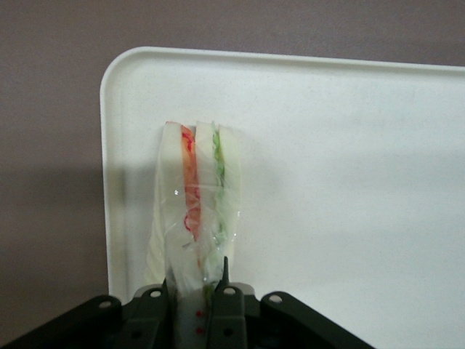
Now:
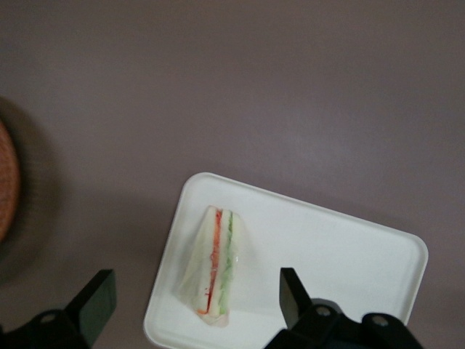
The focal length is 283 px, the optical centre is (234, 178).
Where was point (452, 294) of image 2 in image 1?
out of view
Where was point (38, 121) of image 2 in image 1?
out of view
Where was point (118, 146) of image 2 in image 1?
out of view
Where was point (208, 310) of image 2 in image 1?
hidden
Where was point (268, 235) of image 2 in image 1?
[291, 147]
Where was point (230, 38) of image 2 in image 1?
out of view
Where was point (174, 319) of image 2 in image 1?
hidden
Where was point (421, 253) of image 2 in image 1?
out of view
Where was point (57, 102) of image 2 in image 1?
out of view
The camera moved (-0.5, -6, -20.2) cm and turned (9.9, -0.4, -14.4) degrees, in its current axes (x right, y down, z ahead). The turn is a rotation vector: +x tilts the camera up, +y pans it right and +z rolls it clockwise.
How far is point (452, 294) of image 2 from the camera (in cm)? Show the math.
Same point in image 1: out of view, so can't triangulate
Depth ≈ 43.1 cm
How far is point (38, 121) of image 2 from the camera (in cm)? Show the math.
Same point in image 1: out of view, so can't triangulate
Depth ≈ 40.7 cm
